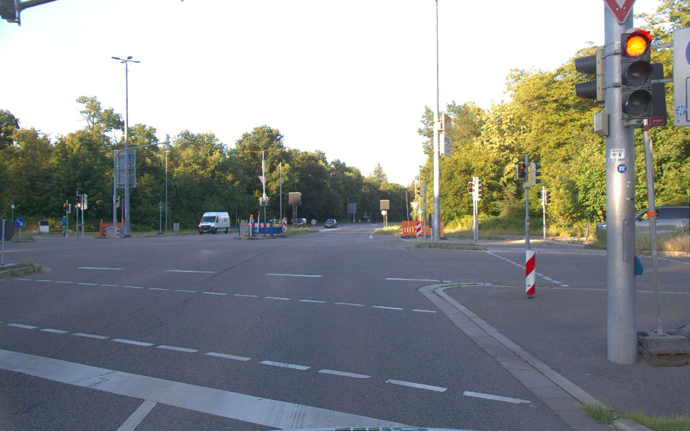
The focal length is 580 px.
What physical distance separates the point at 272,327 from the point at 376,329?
139 cm

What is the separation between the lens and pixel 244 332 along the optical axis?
291 inches

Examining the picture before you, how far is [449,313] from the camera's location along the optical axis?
883cm

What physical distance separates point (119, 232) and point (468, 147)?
37469 mm

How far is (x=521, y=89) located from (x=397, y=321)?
6222 cm

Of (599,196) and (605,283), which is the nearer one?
(605,283)

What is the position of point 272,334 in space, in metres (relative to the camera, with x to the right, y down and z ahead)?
(-0.98, 1.47, 7.30)

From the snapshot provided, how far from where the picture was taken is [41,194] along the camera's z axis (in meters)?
65.7

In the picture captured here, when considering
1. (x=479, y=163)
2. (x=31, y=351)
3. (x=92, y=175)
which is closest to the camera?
(x=31, y=351)

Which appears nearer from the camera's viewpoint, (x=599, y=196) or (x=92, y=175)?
(x=599, y=196)

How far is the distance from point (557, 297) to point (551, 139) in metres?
43.8

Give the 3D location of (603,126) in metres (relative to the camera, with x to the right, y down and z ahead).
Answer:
(2.60, -0.83, 5.97)

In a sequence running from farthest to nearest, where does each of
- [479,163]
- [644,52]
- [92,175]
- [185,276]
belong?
1. [92,175]
2. [479,163]
3. [185,276]
4. [644,52]

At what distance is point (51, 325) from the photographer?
7934mm

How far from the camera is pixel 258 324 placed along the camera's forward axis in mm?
7960

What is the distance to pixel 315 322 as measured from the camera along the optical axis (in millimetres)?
8008

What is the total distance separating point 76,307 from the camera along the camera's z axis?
9.36m

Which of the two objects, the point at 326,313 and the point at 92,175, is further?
the point at 92,175

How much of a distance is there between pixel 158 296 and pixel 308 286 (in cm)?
294

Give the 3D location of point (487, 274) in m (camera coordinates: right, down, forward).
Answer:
(3.27, 1.42, 13.88)

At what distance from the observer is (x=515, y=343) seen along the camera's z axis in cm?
684

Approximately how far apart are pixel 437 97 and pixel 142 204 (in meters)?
55.5

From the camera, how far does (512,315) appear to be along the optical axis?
28.0 feet
